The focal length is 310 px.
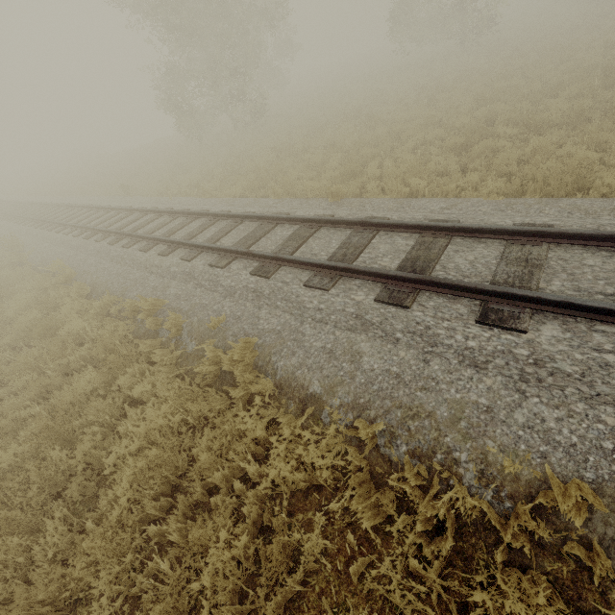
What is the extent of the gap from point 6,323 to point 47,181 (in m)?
30.0

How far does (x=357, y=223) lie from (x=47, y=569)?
22.4 ft

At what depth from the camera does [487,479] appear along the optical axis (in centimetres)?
294

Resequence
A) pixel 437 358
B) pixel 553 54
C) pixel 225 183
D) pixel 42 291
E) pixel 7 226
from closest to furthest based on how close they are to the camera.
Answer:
pixel 437 358 < pixel 42 291 < pixel 225 183 < pixel 553 54 < pixel 7 226

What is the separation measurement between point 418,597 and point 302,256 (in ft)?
17.1

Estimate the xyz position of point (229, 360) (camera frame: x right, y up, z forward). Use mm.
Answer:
(-1210, -824, 4750)

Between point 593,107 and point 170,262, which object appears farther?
point 593,107

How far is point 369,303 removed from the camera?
470 cm

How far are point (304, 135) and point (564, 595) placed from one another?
18412mm

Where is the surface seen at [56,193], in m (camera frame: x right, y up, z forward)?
(-18.58, 8.42, 22.73)

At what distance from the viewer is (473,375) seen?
11.6 feet

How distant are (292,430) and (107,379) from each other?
3.71 meters

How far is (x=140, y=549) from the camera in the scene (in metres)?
3.59

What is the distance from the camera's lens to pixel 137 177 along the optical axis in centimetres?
2019

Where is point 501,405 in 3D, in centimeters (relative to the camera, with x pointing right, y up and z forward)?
(203, -102, 322)

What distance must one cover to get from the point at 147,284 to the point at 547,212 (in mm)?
8507

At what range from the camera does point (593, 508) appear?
8.25 ft

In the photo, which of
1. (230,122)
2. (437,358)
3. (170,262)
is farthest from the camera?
(230,122)

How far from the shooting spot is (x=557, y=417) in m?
2.99

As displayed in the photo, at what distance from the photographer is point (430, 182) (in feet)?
27.9

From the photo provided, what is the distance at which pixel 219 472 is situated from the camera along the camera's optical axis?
372cm

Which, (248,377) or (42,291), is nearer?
(248,377)

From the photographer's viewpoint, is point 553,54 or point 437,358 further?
point 553,54
